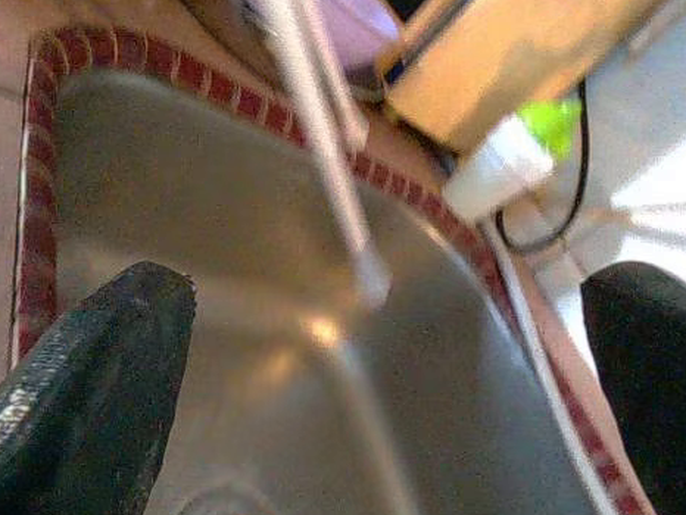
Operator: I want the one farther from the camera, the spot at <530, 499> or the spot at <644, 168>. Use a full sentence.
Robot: Comparing the spot at <530, 499> with the spot at <644, 168>, the object at greater depth is the spot at <644, 168>.
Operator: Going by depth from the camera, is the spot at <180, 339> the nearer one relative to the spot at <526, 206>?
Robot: Yes
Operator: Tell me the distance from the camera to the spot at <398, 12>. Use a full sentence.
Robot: Measured from the camera, the spot at <398, 12> is 45.9 centimeters away.
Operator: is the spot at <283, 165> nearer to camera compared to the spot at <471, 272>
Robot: Yes
